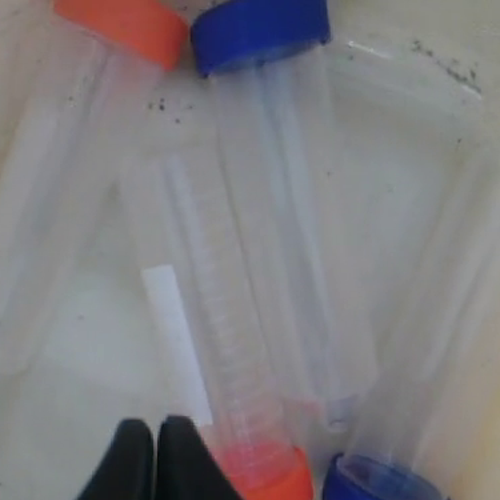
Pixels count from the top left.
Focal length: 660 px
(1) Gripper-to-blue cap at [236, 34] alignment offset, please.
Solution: right by 2 centimeters and up by 8 centimeters
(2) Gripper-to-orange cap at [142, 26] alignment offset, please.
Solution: left by 0 centimeters and up by 8 centimeters
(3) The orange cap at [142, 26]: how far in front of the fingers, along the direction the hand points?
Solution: 7 centimeters
